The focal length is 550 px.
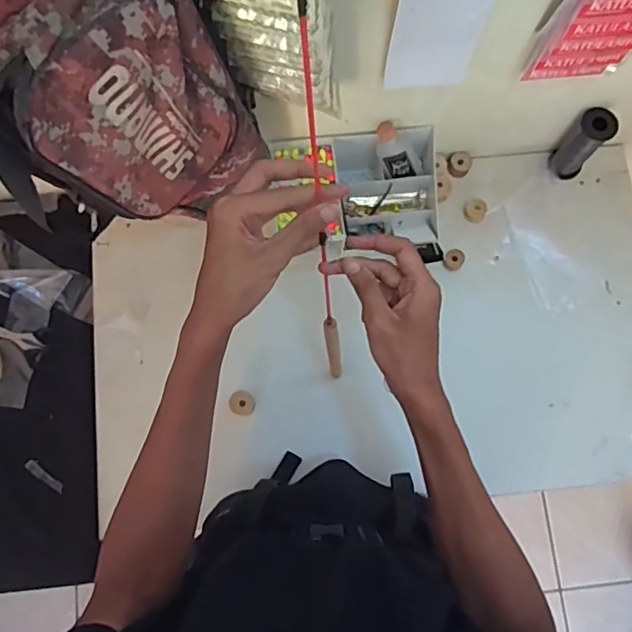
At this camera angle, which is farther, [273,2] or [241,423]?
[241,423]

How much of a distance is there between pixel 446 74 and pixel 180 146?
336mm

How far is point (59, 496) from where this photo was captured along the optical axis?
73.6cm

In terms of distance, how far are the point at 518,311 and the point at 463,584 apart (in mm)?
470

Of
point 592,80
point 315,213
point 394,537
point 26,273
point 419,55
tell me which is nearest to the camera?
point 315,213

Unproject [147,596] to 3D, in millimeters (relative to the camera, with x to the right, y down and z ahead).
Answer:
(-126, 211, 419)

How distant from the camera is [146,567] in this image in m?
0.419

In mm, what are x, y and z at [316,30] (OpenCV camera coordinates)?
(1, -231, 449)

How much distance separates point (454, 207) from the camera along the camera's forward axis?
83.2 centimetres

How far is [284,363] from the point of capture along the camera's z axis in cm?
77.8

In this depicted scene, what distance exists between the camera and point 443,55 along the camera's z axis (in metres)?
0.603

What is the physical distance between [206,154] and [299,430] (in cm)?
40.1

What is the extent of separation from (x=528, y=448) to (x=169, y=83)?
646mm

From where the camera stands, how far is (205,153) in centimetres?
52.6

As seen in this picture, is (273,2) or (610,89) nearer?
(273,2)

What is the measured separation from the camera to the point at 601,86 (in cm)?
69.0

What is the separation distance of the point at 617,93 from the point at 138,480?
0.733m

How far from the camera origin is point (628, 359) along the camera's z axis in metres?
0.766

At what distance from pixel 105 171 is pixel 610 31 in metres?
0.504

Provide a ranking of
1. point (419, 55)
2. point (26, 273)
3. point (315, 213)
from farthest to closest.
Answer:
point (26, 273)
point (419, 55)
point (315, 213)

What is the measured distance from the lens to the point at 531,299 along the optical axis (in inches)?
31.61

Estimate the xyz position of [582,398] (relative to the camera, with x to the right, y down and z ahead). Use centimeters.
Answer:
(37.0, 11.5, 75.9)

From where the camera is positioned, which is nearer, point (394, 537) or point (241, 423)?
point (394, 537)
